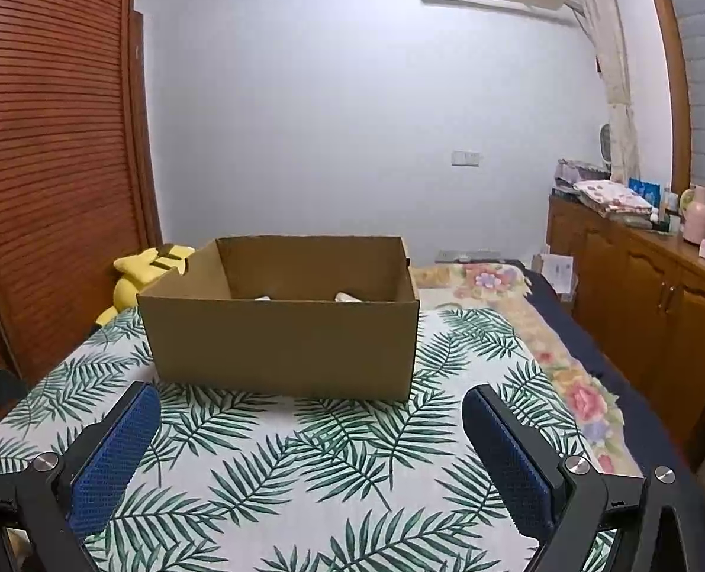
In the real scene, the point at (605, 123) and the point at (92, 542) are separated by 2.86m, point to point.
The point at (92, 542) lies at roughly 0.19m from the camera.
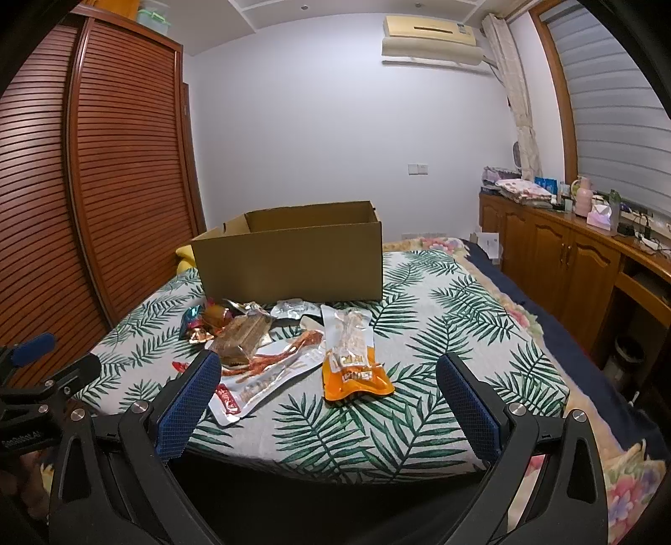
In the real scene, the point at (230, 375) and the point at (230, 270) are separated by 0.20m, point to point.
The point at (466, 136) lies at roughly 1.78m from the camera.
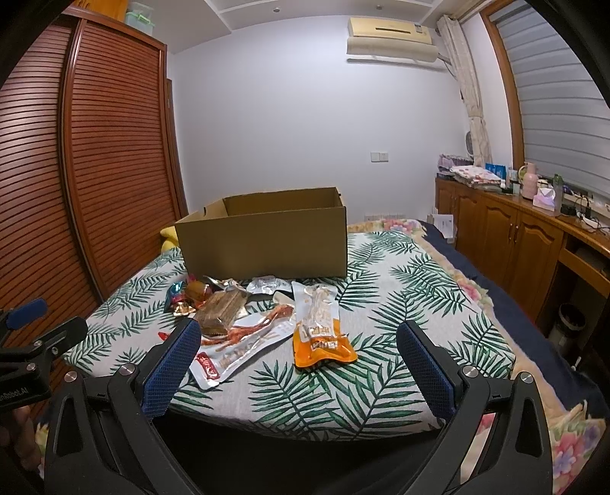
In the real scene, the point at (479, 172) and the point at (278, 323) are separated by 1.96m, point to point.
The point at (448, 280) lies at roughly 0.34m from the camera.
